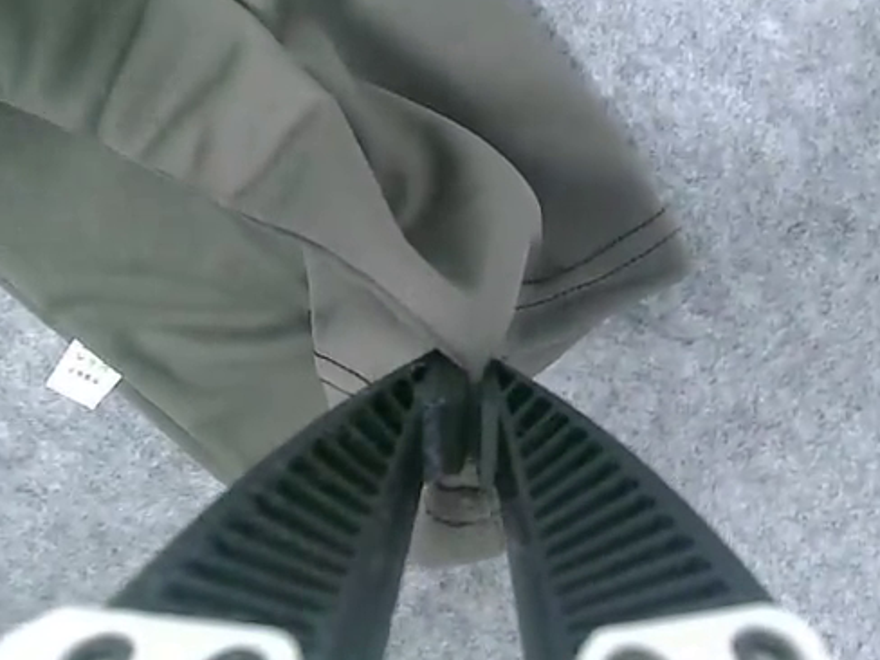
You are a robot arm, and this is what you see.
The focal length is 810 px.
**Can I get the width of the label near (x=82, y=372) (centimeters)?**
1.6

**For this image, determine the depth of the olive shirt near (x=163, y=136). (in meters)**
0.191

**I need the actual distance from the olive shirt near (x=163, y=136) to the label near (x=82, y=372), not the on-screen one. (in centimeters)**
8.0

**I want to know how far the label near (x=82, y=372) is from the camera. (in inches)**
8.9

